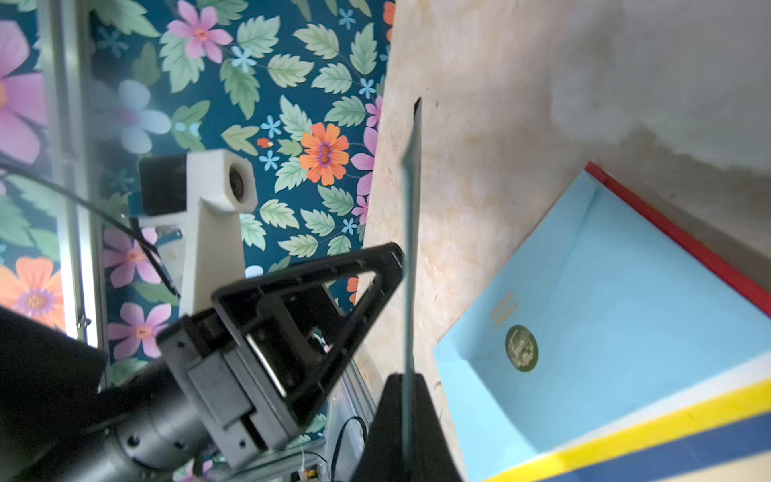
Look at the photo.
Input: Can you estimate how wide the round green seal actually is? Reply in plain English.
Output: Side to side, the width of the round green seal is about 2.5 centimetres.
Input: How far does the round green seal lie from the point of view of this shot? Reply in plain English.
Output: The z-distance from the camera to the round green seal is 21.0 centimetres.
